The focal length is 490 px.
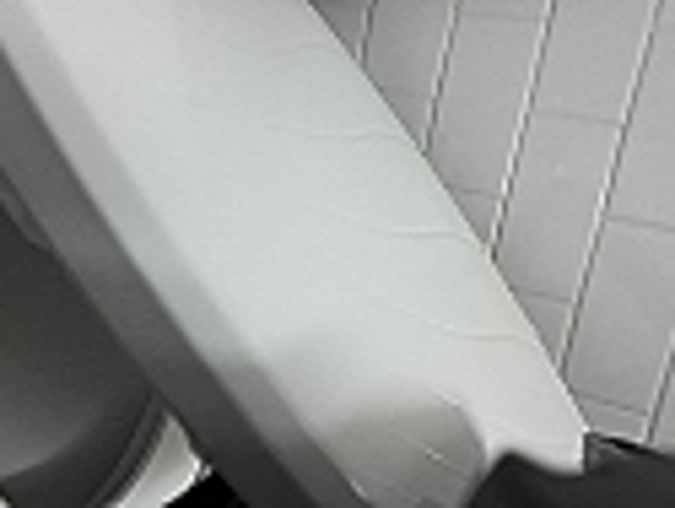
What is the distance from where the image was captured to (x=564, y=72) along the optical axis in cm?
38.2

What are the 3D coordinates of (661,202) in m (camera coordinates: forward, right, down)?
(0.367, 0.248, -0.039)

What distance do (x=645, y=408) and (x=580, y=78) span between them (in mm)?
264

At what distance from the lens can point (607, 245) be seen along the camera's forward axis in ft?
1.265

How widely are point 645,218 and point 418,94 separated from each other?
20.9 centimetres

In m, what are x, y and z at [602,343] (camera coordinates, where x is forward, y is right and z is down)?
(0.384, 0.213, 0.072)

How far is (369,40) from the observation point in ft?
1.403

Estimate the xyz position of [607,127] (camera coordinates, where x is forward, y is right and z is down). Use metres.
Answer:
(0.379, 0.212, -0.100)

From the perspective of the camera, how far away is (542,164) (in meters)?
0.402

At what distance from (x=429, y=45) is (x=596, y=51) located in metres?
0.130

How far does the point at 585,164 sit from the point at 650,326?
137mm

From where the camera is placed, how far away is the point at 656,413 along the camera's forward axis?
370mm

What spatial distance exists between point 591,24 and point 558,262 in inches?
7.23

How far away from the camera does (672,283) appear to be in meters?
0.364

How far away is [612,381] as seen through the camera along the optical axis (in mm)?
381

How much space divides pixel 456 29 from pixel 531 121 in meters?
0.100

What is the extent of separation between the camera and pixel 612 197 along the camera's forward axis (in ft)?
1.256

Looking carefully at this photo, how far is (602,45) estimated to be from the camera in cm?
36.7
